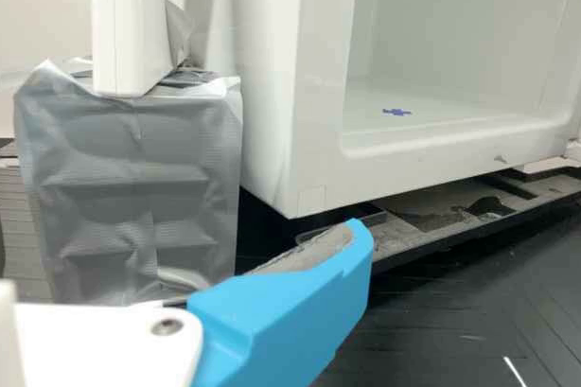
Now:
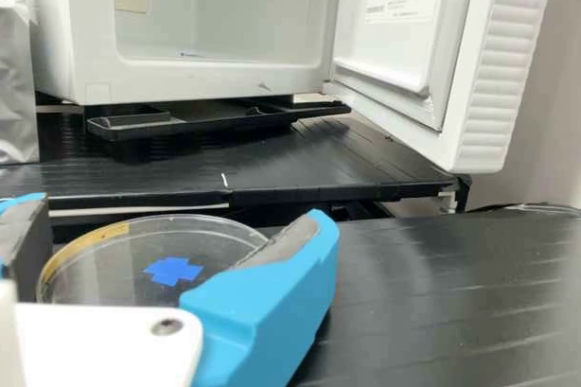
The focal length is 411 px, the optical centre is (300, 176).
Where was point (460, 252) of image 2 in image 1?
out of view
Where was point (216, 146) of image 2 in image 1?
[450, 263]
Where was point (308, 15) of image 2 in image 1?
[557, 50]
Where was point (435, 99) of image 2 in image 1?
out of view
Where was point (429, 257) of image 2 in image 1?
out of view
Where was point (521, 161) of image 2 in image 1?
out of view
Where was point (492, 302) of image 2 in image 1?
out of view
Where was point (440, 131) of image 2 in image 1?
out of view
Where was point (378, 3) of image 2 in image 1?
out of view
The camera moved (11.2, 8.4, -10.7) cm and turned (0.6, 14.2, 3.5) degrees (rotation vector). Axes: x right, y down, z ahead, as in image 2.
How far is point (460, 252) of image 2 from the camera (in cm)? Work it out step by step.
Same point in image 1: out of view, so can't triangulate
Depth by eye ≈ 21.6 cm
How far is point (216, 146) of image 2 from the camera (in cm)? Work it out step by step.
Same point in image 1: (450, 263)
Lens distortion: small
With the camera's turn undone = (450, 263) rotated by (-0.6, -14.2, -3.5) degrees = (347, 257)
Parallax in x = 347 − 216 = 131 px
Pixels from centre = 347 − 300 = 47 px
Depth = (focal length × move right − pixels from centre × move ahead) ÷ parallax = (411 × 11.2 − 47 × (-10.7)) ÷ 131 = (4603.2 − (-502.9)) ÷ 131 = 5106.1 ÷ 131 = 39.0 cm
